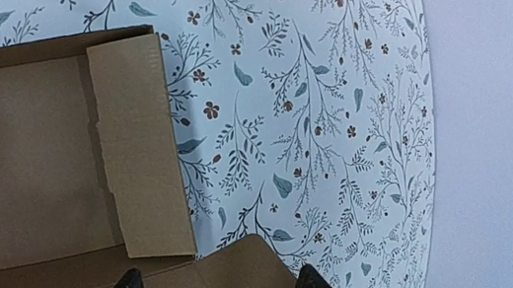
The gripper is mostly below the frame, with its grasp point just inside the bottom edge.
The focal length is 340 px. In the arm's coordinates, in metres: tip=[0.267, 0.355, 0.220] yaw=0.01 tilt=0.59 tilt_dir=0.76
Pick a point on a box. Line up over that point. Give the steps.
Box: at (41, 184)
Where the gripper would land: (116, 169)
Error right in the picture: about -0.064 m
Error up in the picture: about -0.017 m
Picture right, in the arm's axes = (cos(yaw), sin(yaw)) = (cos(0.01), sin(0.01)) = (1.000, 0.010)
Picture up, in the arm's axes = (-sin(yaw), cos(yaw)) = (-0.010, 1.000)
Move = error right * picture right + error up * picture up = -0.064 * (1.000, 0.010) + (-0.017) * (-0.010, 1.000) = (-0.064, -0.018) m
New position = tip + move = (0.267, 0.355) + (-0.064, -0.018) = (0.203, 0.337) m
Distance to move = sqrt((-0.064)^2 + (-0.018)^2) = 0.066 m
Already lined up (within 0.02 m)? 0.066 >= 0.02, so no
